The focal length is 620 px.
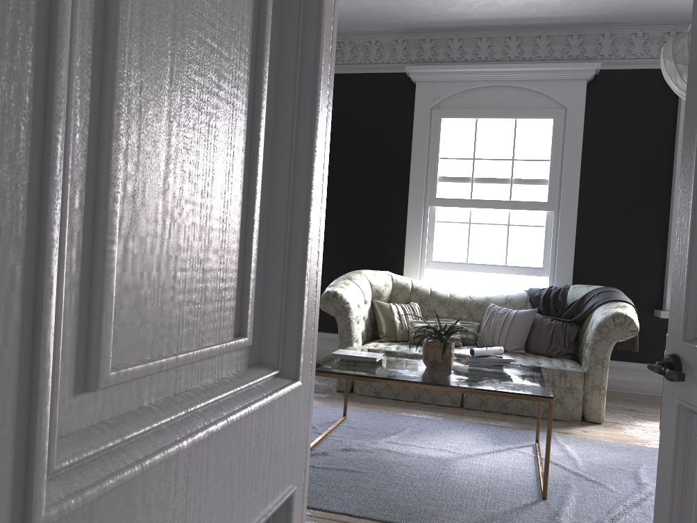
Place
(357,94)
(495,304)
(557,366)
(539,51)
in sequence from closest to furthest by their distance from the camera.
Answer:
(557,366), (495,304), (539,51), (357,94)

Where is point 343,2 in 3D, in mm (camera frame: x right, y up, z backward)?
(-54, 2703, -6486)

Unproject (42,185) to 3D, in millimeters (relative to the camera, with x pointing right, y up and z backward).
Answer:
(-198, 49, -400)

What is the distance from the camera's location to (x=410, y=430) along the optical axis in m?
4.50

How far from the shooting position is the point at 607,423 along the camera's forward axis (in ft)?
16.9

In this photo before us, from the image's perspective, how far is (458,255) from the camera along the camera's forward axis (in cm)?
704

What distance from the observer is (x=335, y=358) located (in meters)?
4.15

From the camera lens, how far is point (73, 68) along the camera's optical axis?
0.45 meters

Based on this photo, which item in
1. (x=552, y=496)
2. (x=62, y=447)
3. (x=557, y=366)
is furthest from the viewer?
(x=557, y=366)

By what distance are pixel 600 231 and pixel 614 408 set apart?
1.95 metres

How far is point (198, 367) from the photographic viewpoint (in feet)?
2.31

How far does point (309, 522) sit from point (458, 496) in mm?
877

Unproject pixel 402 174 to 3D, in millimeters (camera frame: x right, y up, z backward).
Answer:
(641, 1019, -7253)

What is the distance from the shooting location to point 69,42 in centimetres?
44

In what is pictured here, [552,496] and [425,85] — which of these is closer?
[552,496]

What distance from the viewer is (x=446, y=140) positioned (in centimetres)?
704

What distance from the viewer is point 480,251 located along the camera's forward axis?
6.98 meters

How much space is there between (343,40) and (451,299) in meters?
3.36

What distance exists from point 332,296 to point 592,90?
369 cm

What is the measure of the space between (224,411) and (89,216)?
287mm

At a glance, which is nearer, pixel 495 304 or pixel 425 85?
pixel 495 304

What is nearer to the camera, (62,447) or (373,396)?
(62,447)

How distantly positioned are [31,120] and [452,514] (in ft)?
10.0
